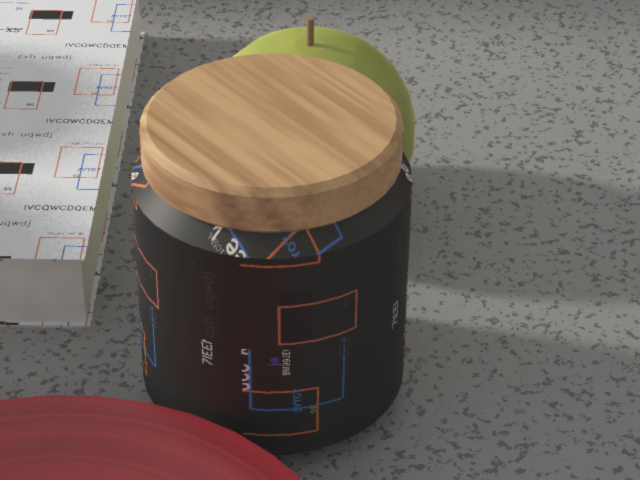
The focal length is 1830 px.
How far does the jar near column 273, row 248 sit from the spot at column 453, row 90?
It's about 23.9 cm.

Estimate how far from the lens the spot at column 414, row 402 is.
57.0 cm, roughly.

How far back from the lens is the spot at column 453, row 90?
I'd say 72.1 cm.

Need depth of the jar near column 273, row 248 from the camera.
Looks like 49.9 cm.

